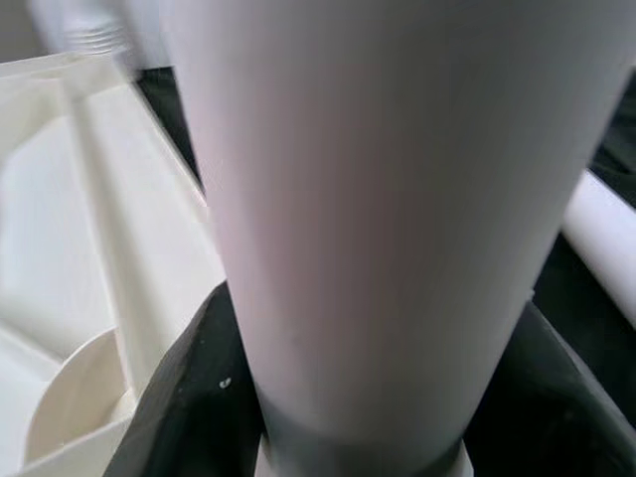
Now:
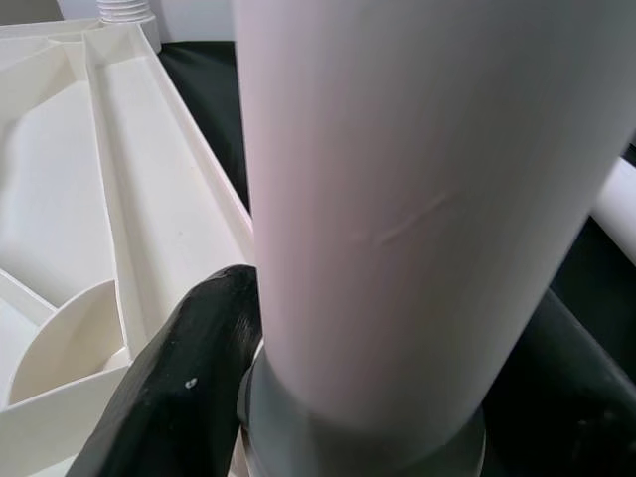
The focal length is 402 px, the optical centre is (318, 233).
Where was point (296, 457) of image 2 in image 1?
out of view
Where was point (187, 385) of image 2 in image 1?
on the gripper
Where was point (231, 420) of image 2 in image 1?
on the gripper
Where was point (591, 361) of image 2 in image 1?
on the gripper
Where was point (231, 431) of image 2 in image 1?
on the gripper
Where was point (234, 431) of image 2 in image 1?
on the gripper
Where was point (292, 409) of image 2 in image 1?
out of view
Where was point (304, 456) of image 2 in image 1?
out of view
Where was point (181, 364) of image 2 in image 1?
on the gripper
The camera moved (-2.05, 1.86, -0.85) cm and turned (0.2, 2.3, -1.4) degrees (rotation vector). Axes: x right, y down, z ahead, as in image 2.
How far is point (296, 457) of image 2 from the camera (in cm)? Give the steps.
In image 1: out of view, so can't triangulate
Depth by eye: about 6.2 cm
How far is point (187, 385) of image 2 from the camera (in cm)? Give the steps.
In image 1: it moves with the camera, so can't triangulate
Depth by eye: about 5.7 cm
